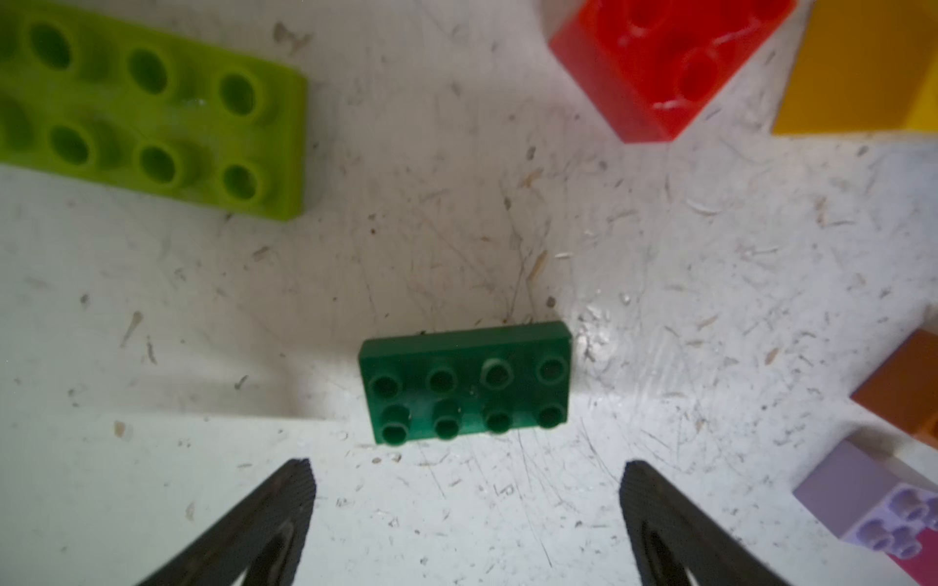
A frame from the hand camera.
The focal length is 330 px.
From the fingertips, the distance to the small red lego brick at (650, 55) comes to 4.1 in.
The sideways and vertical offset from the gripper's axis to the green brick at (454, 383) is 0.1 in left and 0.9 in up.
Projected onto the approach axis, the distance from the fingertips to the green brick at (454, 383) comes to 0.4 in.
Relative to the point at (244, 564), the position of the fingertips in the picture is higher.
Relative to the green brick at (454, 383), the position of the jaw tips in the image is lower.
